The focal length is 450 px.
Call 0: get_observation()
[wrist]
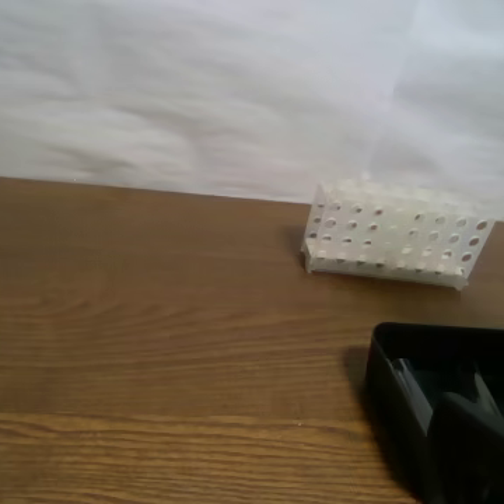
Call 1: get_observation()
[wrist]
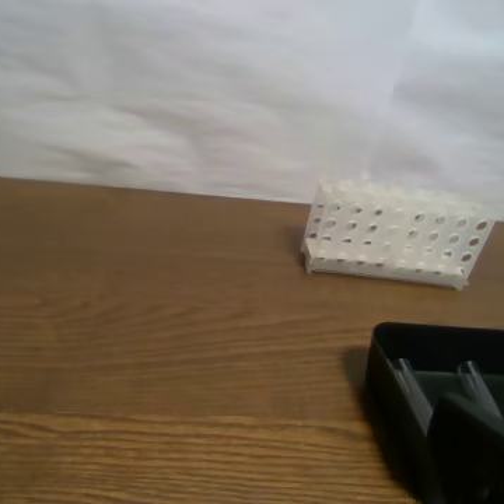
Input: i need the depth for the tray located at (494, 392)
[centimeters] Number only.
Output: 36.4
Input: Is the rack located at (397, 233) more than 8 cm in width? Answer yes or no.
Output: yes
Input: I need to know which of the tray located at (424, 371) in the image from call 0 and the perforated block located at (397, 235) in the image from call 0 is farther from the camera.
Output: perforated block
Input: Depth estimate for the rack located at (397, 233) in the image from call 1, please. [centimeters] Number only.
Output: 47.6
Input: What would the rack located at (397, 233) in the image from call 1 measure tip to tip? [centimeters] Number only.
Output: 19.1
